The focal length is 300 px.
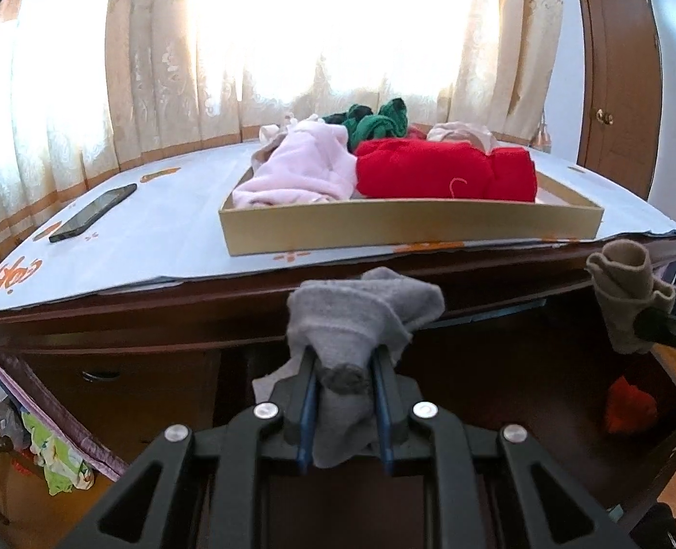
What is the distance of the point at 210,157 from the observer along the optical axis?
0.45 m

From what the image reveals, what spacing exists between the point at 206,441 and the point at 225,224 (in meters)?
0.13

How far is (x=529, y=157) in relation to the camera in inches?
7.38

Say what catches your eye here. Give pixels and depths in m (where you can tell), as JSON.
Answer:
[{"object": "wooden door", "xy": [616, 94]}, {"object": "shallow cardboard tray", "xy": [403, 229], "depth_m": 0.181}, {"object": "black phone", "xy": [95, 212]}]

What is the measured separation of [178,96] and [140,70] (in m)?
0.12

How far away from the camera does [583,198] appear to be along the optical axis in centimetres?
19.7

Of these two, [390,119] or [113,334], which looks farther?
[390,119]

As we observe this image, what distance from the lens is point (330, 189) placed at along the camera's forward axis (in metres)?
0.20

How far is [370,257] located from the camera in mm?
177

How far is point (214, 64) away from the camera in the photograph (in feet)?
1.54

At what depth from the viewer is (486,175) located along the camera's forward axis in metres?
0.20

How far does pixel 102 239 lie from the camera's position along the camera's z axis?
0.21 m

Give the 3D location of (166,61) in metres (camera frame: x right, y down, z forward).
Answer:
(-0.363, -0.446, 0.419)

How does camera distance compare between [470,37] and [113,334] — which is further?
[470,37]

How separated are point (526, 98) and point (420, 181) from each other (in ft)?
2.30

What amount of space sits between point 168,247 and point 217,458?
173mm

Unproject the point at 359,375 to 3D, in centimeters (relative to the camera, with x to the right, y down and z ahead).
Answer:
(0.7, 3.4, 9.4)
